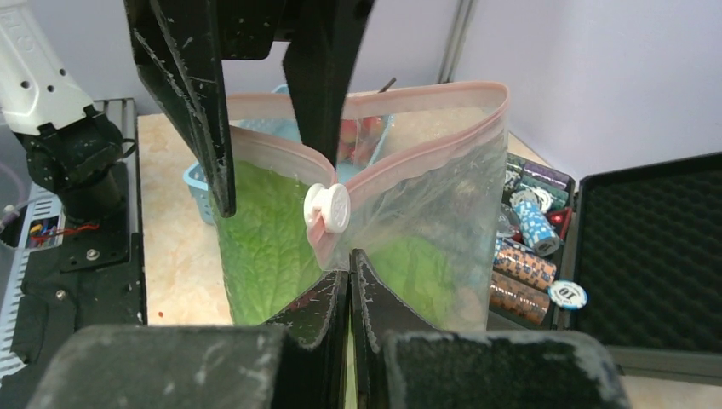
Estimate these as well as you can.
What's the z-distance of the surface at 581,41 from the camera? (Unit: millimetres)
642mm
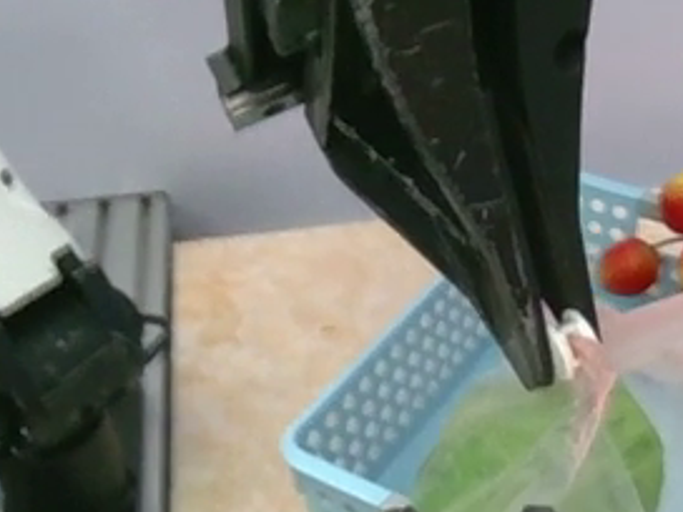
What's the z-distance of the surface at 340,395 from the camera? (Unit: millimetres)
536mm
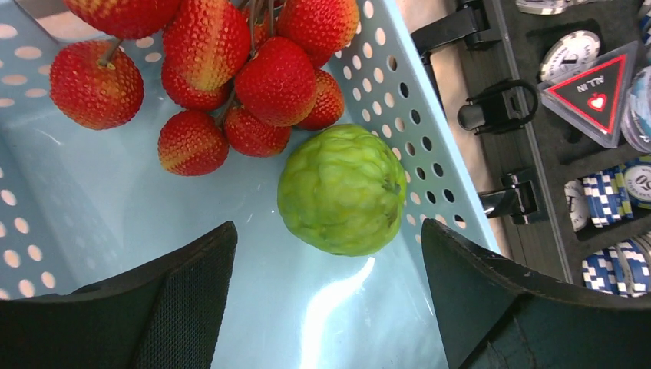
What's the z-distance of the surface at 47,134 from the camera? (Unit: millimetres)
182mm
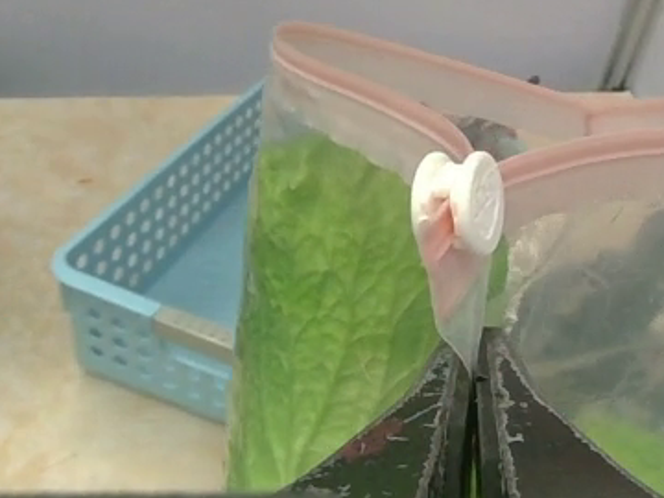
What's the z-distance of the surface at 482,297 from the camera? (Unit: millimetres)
126mm
